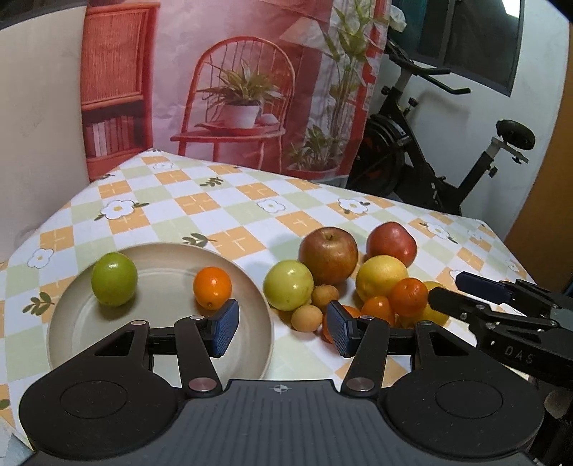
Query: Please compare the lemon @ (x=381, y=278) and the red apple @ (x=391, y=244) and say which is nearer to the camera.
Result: The lemon.
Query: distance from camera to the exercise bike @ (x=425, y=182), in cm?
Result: Approx. 112.3 cm.
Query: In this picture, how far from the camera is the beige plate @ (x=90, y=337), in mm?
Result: Approx. 179 mm.
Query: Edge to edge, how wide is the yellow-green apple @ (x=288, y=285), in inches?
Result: Approx. 1.8 in.
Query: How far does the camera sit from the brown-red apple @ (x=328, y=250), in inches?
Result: Approx. 10.3 in.
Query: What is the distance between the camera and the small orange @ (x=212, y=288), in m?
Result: Approx. 0.221 m.
